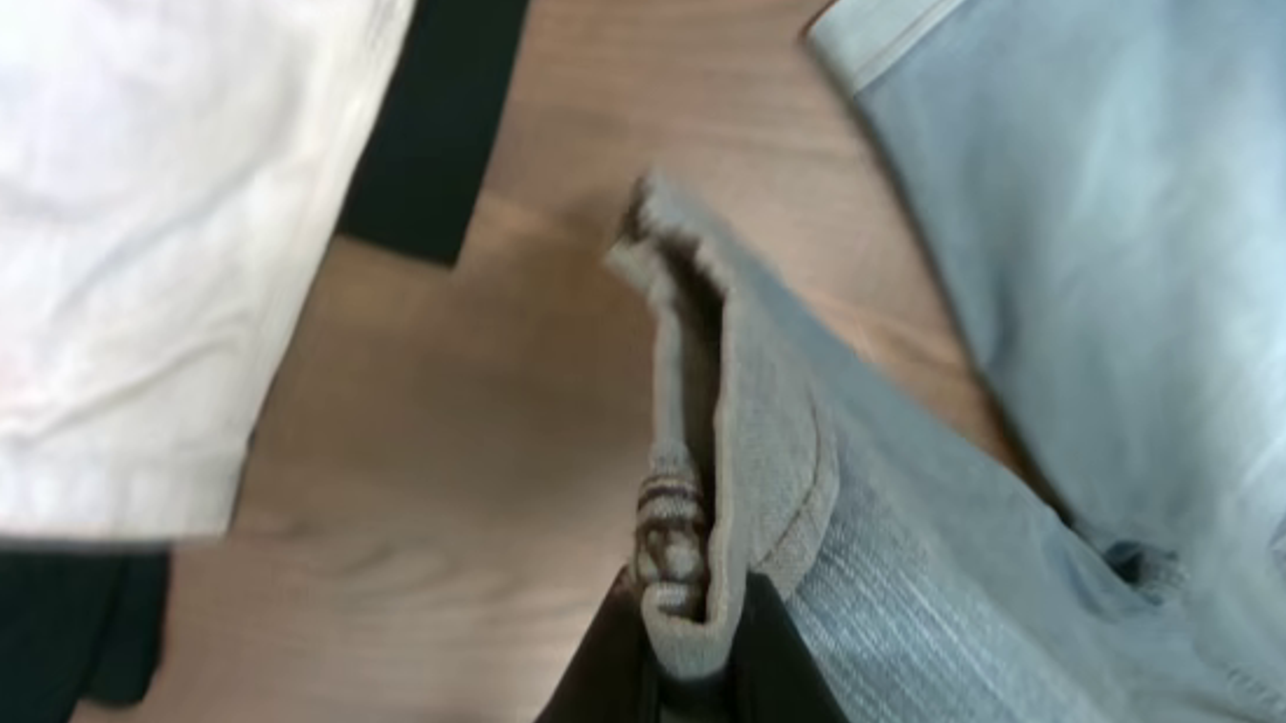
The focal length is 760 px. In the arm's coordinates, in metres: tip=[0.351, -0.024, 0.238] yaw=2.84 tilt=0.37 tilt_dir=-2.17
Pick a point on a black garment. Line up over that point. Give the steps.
Black garment: pixel (415, 183)
Going straight down, the gripper lands at: (645, 353)
Offset right in the picture ~ -0.097 m
Offset up in the picture ~ 0.073 m
Picture right, in the arm's axes = (cos(yaw), sin(yaw)) = (cos(2.84), sin(2.84)) = (-0.955, 0.297)
Picture up, in the arm's axes = (-sin(yaw), cos(yaw)) = (-0.297, -0.955)
Move = offset right * picture right + offset up * picture up = -0.097 * (-0.955, 0.297) + 0.073 * (-0.297, -0.955) = (0.071, -0.099) m
Goal = tip + move = (0.351, -0.024) + (0.071, -0.099) = (0.422, -0.123) m
Length of the move = sqrt(0.071**2 + (-0.099)**2) = 0.122 m
Lined up before moving (within 0.02 m)? 0.122 >= 0.02, so no
